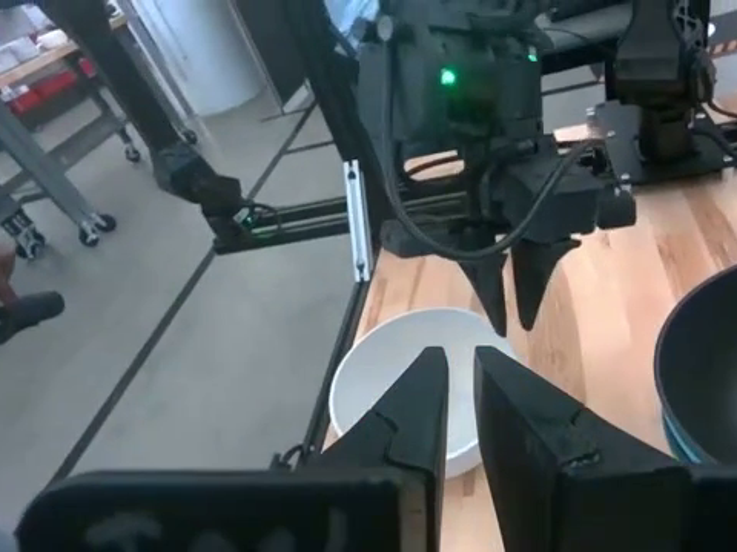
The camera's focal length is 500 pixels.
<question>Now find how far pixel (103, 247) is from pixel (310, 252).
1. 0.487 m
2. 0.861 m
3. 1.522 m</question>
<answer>3</answer>
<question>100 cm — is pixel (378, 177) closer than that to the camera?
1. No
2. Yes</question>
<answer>2</answer>
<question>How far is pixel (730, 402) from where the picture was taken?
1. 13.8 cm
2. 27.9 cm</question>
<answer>2</answer>
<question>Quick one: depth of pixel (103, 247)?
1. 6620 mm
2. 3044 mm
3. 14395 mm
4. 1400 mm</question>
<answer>2</answer>
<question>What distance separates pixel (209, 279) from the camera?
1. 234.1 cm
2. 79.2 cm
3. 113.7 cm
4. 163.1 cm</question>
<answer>1</answer>
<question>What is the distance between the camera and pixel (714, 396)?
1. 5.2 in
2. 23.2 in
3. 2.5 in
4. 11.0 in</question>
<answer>4</answer>
